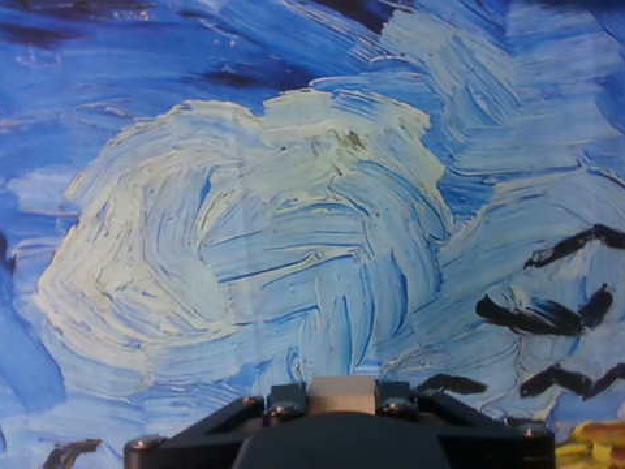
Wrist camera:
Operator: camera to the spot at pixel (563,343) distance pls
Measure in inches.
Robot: Roughly 12.1 in.
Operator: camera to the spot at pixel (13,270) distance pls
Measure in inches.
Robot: Roughly 12.9 in.
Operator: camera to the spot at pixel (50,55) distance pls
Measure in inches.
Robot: Roughly 12.5 in.
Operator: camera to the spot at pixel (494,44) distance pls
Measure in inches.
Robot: Roughly 11.8 in.
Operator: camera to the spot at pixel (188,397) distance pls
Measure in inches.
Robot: Roughly 12.8 in.
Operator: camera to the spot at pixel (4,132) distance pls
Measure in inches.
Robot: Roughly 12.7 in.
